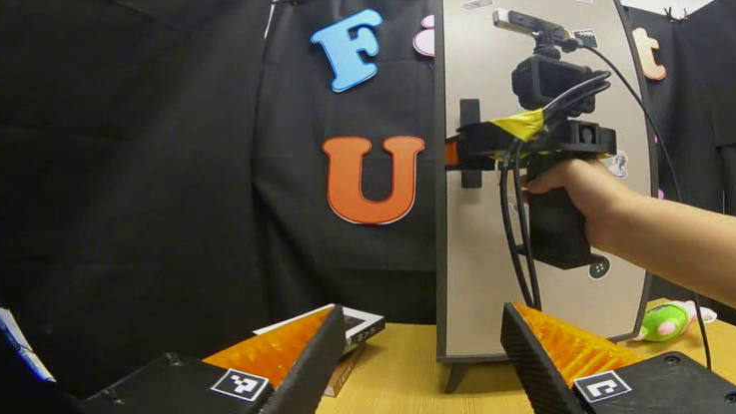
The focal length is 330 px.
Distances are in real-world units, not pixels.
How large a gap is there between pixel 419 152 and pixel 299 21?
0.809 metres

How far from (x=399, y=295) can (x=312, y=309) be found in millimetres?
303

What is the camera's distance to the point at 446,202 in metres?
0.474

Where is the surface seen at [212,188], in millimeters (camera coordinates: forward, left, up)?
(892, 478, 49)

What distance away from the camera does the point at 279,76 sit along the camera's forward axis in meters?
1.023

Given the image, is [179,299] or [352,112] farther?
[352,112]

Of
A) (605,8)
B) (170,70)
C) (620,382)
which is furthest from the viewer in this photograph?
(170,70)

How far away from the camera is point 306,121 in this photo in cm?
100.4

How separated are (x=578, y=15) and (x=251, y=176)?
102.3 cm

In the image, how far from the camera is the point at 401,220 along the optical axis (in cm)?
89.3

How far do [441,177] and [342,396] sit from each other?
50.8 centimetres

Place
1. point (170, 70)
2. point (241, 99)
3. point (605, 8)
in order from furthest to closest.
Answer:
point (241, 99) > point (170, 70) > point (605, 8)

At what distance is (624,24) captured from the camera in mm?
353

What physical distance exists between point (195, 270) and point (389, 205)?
2.054 ft

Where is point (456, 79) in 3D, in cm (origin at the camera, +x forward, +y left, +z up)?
(45.7, -13.7, 23.1)

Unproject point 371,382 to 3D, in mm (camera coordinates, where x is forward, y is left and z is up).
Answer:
(576, 13, -416)

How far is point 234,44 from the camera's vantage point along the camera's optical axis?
36.65 inches

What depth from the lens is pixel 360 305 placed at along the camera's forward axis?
3.034ft

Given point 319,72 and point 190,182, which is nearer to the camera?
point 190,182

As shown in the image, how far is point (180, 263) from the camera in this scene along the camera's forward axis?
0.796m

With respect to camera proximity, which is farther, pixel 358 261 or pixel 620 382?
pixel 358 261

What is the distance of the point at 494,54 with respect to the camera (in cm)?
43.7

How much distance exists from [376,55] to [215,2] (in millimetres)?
667
